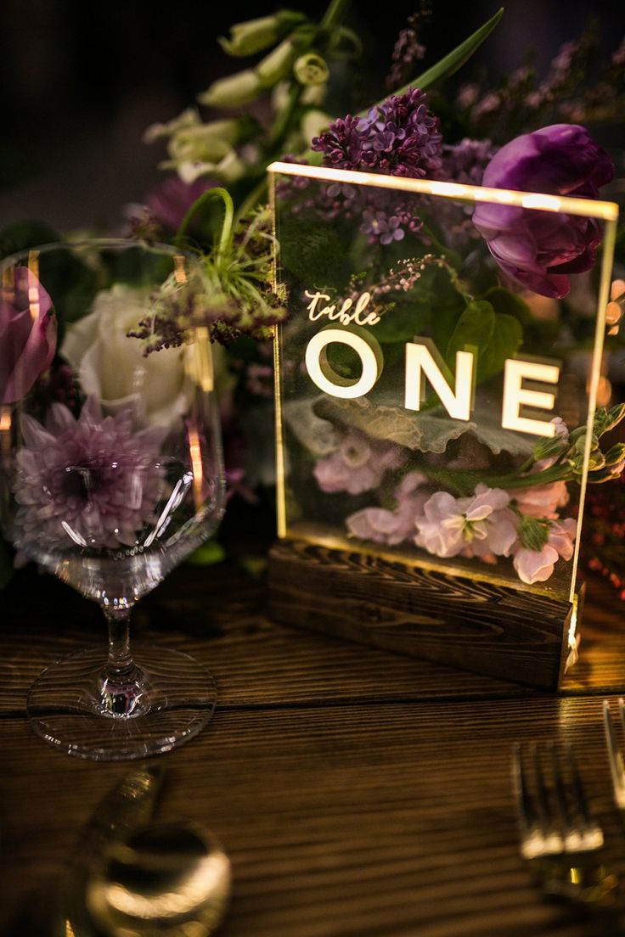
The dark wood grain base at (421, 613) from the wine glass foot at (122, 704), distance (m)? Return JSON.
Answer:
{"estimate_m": 0.119}
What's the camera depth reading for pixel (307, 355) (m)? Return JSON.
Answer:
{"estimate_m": 0.558}
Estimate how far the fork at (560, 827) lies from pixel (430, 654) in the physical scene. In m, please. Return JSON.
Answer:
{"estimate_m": 0.111}
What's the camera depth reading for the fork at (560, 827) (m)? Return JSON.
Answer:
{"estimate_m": 0.476}
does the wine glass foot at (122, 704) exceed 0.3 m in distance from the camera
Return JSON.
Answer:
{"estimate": true}
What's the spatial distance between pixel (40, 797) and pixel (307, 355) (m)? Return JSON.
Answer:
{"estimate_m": 0.189}
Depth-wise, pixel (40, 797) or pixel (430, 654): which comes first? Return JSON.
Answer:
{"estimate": "pixel (40, 797)"}
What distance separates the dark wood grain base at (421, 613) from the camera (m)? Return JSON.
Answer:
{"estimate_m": 0.567}
